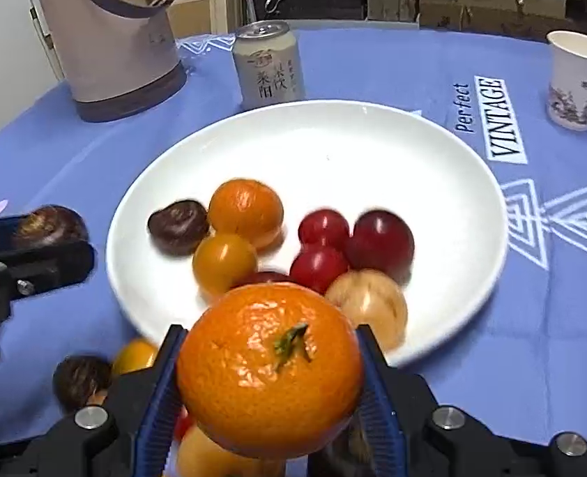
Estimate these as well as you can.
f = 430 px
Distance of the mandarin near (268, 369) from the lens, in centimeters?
About 9.2cm.
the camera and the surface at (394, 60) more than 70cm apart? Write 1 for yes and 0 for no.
0
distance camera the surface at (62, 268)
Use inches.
About 5.7in.
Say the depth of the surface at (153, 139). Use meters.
I'd estimate 0.424m.
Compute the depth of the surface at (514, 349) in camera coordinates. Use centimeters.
I'd estimate 20.9cm.
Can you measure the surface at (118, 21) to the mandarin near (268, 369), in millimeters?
About 459mm apart.
